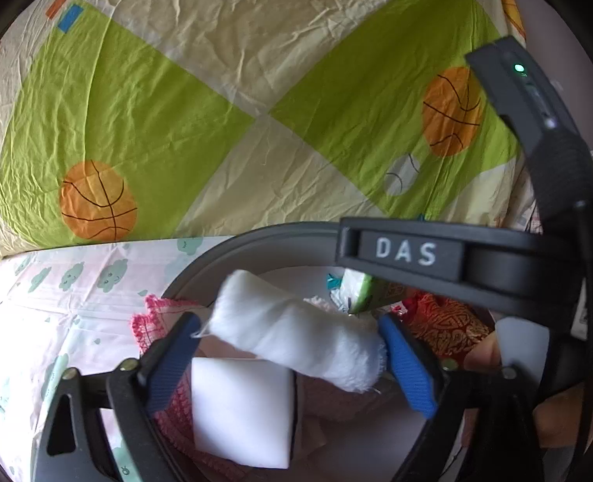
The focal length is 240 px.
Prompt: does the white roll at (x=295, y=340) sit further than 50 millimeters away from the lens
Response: yep

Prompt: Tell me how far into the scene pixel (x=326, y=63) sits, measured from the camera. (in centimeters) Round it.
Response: Maybe 22 centimeters.

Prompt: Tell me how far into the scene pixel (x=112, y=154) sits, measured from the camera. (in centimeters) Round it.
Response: Approximately 22 centimeters.

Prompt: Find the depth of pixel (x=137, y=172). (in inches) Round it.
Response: Roughly 10 inches from the viewpoint.

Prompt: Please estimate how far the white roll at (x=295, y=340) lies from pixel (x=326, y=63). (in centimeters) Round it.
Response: That's roughly 28 centimeters.

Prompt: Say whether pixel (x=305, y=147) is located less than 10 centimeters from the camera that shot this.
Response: nope

